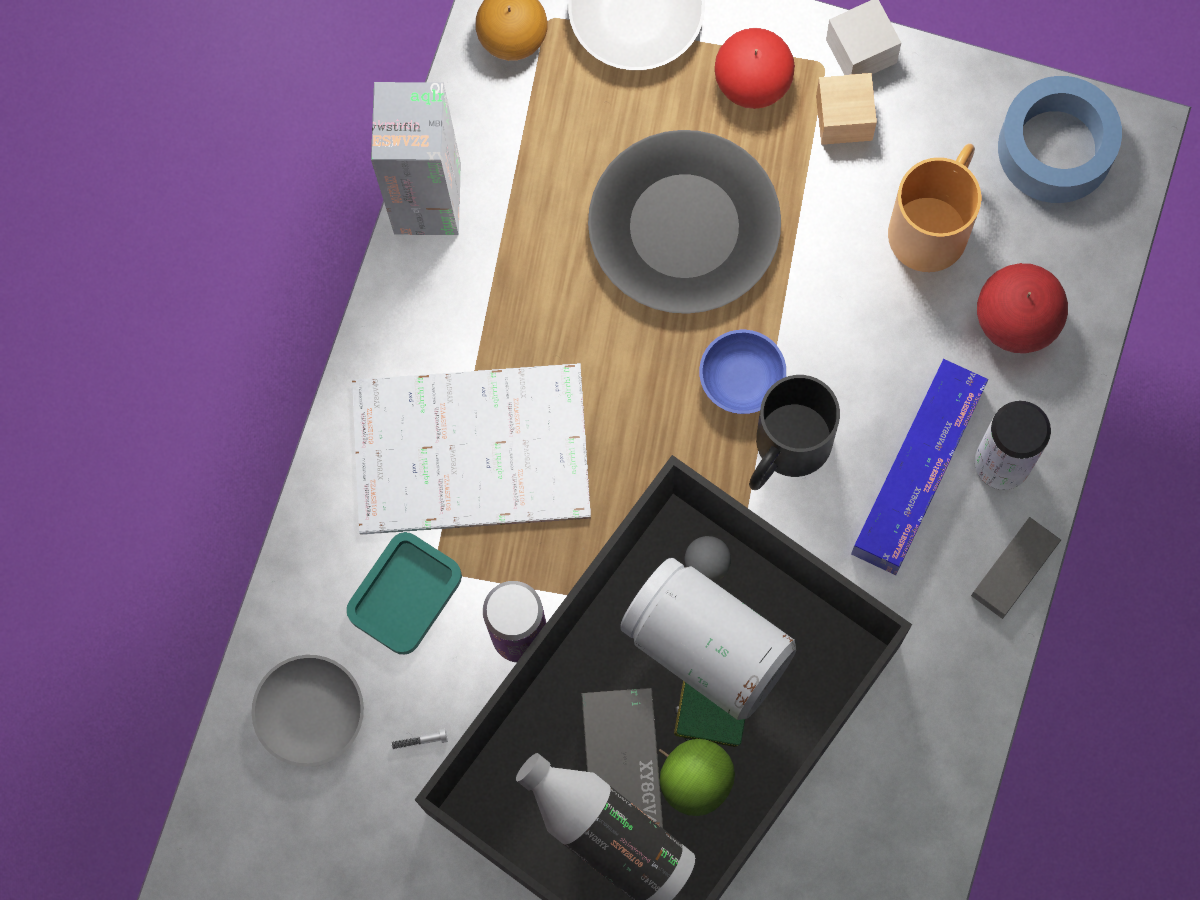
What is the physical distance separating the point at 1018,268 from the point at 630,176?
0.38 meters

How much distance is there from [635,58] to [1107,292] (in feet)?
1.66

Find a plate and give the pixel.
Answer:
[684, 221]

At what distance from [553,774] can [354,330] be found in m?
0.50

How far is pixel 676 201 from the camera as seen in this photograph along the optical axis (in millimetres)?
2522

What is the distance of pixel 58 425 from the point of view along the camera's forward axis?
3201 mm

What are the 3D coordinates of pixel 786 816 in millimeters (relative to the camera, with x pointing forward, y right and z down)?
(2387, 169, 333)

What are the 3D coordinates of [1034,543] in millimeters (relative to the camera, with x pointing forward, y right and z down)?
(2421, 400, 86)

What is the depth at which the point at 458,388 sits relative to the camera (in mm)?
2478

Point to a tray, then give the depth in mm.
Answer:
(404,593), 2440 mm

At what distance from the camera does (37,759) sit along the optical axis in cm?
310.6

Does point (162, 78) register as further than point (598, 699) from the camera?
Yes

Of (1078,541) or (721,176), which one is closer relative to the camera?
(721,176)

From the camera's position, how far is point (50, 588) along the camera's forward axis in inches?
124.17

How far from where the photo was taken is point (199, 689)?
10.240 ft

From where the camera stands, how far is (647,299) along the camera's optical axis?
8.155 feet

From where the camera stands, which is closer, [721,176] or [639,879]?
[639,879]

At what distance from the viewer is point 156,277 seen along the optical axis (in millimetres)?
3242

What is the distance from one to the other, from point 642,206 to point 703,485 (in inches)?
12.87
